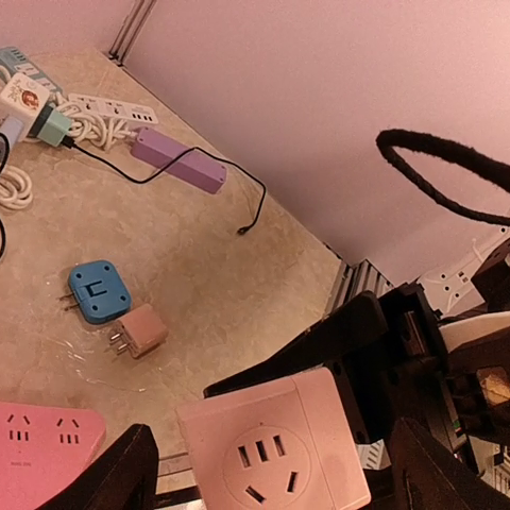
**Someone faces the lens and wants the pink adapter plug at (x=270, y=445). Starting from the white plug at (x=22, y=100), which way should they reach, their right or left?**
left

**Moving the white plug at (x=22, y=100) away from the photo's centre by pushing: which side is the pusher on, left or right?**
right

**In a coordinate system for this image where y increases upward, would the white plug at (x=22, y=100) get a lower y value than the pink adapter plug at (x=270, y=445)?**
no

